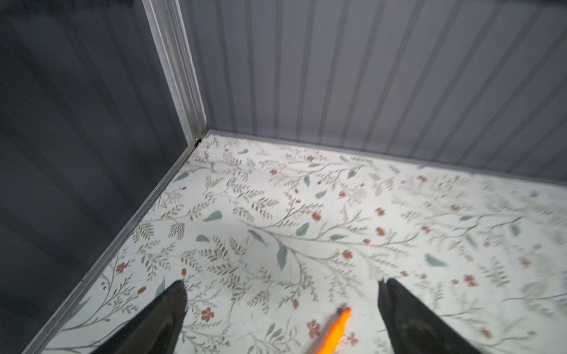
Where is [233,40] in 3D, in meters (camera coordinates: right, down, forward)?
(-0.101, -0.254, 0.395)

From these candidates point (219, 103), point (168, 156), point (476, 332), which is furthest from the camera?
point (219, 103)

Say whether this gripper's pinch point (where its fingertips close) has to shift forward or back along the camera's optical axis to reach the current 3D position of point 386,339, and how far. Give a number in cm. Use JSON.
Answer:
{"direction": "forward", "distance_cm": 13.7}

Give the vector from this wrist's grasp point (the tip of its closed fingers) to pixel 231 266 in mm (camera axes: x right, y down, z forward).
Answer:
(-73, 67, 186)

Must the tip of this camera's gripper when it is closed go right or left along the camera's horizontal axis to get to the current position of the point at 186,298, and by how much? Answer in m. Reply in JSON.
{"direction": "left", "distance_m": 0.047}

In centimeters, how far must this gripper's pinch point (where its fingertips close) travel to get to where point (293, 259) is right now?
20.6

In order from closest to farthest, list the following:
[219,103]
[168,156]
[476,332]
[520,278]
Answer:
[476,332]
[520,278]
[168,156]
[219,103]

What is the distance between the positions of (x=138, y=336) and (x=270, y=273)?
226mm

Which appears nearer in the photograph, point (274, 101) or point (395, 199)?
point (395, 199)

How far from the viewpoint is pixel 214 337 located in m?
0.225

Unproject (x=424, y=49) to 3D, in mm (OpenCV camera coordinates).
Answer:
(248, -212, 352)

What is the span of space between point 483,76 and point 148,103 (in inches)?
24.36

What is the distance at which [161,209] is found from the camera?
336 millimetres

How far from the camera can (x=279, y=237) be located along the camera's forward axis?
0.312 meters

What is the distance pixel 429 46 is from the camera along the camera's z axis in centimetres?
34.8

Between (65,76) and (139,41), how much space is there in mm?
140

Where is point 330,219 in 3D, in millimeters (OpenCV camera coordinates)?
(80, 67, 341)

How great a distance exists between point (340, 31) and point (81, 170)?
0.454 metres

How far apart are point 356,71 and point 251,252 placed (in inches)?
14.55

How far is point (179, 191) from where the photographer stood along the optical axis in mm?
363

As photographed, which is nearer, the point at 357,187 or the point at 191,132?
the point at 357,187

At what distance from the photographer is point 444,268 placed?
0.292 m

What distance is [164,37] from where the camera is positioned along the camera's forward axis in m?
0.376

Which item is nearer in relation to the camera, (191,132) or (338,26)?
(338,26)

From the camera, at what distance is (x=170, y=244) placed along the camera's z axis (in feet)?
0.967

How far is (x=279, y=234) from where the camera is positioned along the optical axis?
0.315 metres

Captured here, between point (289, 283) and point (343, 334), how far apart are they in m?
0.081
